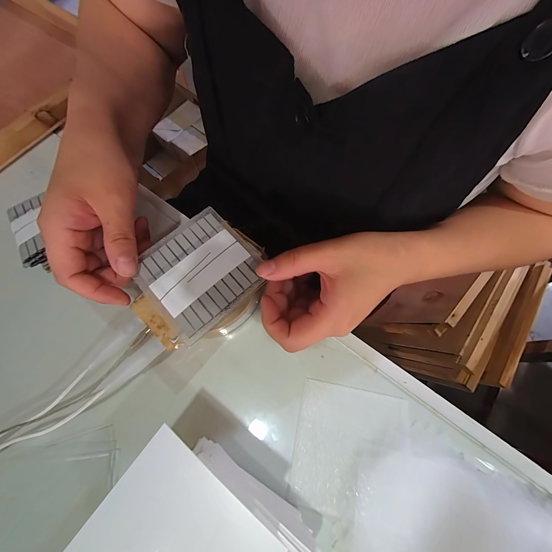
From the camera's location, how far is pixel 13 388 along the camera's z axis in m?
0.222

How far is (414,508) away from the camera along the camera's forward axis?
182mm

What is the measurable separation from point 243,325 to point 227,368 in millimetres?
42

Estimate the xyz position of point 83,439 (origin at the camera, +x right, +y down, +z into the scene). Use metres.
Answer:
(-0.163, 0.139, 0.210)

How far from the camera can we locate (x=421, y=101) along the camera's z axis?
0.144 m

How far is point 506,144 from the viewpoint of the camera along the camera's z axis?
15.2 cm

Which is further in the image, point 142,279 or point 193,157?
point 193,157

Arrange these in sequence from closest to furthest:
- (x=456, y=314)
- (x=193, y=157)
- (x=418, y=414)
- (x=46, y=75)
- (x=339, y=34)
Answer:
(x=339, y=34)
(x=418, y=414)
(x=46, y=75)
(x=456, y=314)
(x=193, y=157)

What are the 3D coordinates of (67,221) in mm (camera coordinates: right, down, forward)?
(-147, -38, 175)

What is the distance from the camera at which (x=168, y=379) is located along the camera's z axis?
22.7 centimetres

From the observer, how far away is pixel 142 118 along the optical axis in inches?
9.95

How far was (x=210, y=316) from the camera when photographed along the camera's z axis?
19.5 cm

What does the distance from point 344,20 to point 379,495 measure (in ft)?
1.049

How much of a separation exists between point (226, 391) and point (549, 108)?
28.9cm

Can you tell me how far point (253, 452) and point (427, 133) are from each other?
26.8 cm

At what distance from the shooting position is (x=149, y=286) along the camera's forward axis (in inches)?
7.97

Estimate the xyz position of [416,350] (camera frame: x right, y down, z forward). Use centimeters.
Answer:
(34.3, 18.3, 60.5)

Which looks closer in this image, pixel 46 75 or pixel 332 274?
pixel 332 274

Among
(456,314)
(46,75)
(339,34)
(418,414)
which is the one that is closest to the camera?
(339,34)

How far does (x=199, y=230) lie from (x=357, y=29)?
171 millimetres

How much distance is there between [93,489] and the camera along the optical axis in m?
0.199

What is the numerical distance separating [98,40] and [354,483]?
0.466m
